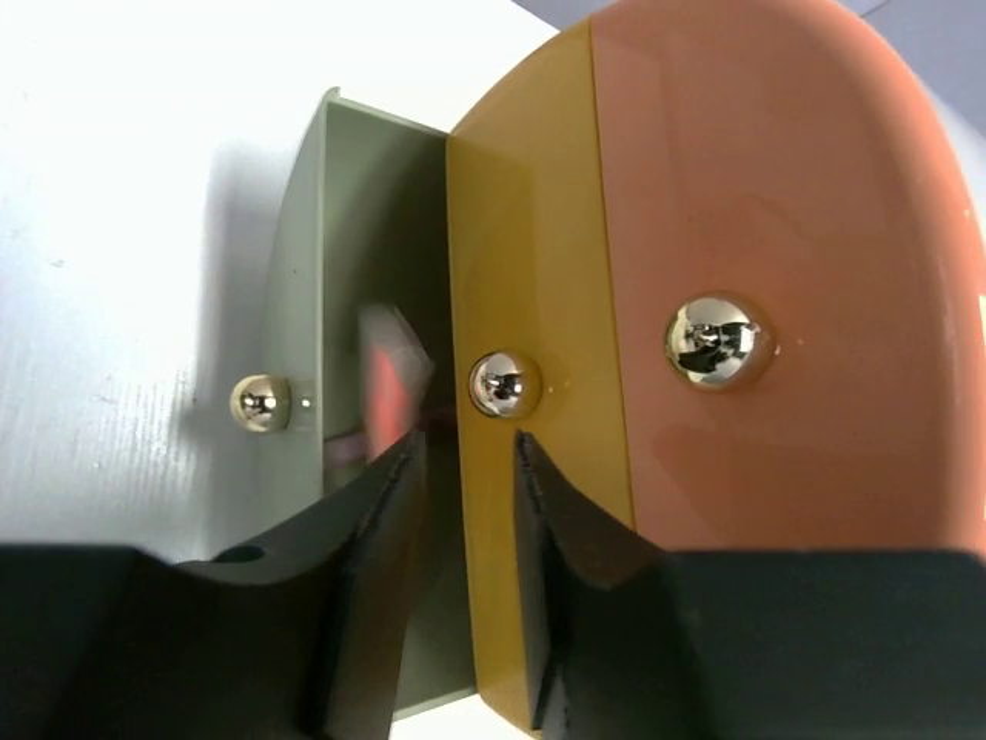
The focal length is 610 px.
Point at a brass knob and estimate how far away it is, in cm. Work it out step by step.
Location: (262, 396)
Edges: (230, 403), (290, 403)
Size in the image = 290 − 230 = 60 px
Physical size ≈ 2.1 cm
Depth = focal length × physical size ÷ size in the image = 610 × 2.1 ÷ 60 = 21.4 cm
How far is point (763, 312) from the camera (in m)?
0.129
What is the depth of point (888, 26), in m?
0.455
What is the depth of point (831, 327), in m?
0.119
